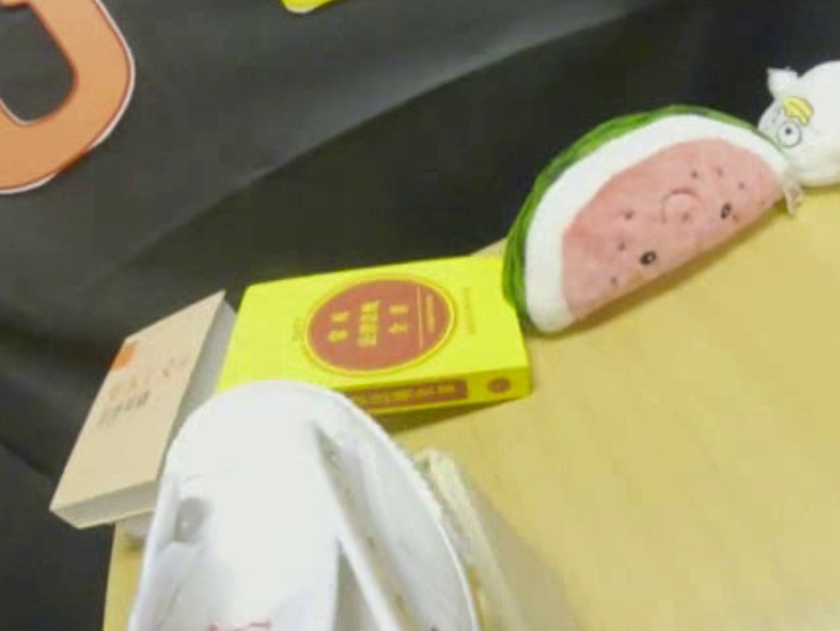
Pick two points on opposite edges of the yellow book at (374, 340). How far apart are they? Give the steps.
Real span ≈ 26.6 cm
Edges: (228, 357), (520, 324)
Span in the image = √((520 − 228)² + (357 − 324)²) = 294 px
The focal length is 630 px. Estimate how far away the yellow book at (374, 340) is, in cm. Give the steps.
Depth = focal length × real span ÷ span in the image = 630 × 26.6 ÷ 294 = 57.0 cm
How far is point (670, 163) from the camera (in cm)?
50.6
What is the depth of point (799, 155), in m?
0.552
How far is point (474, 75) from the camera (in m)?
0.682
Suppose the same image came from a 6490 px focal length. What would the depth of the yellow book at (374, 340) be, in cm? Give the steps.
Depth = focal length × real span ÷ span in the image = 6490 × 26.6 ÷ 294 = 587.2 cm
